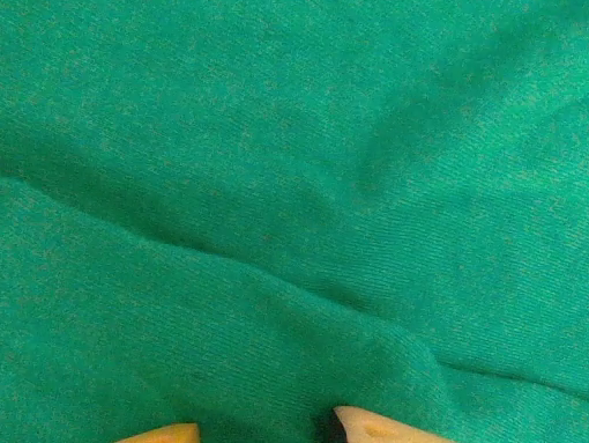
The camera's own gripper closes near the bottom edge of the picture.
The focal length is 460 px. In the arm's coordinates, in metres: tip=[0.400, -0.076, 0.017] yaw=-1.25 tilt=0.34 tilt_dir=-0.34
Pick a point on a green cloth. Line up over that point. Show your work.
Green cloth: at (244, 209)
Spot straight below the gripper: (263, 432)
Gap right in the picture ~ -0.003 m
Gap up in the picture ~ 0.045 m
Picture right, in the arm's axes = (cos(yaw), sin(yaw)) = (cos(-1.25), sin(-1.25)) = (0.315, -0.949)
Picture up, in the arm's axes = (-sin(yaw), cos(yaw)) = (0.949, 0.315)
Move = gap right * picture right + gap up * picture up = -0.003 * (0.315, -0.949) + 0.045 * (0.949, 0.315) = (0.042, 0.017) m
Goal = tip + move = (0.400, -0.076) + (0.042, 0.017) = (0.442, -0.059) m
Distance to move = sqrt(0.042**2 + 0.017**2) = 0.045 m
Lined up to begin with (within 0.02 m)? 0.045 >= 0.02, so no
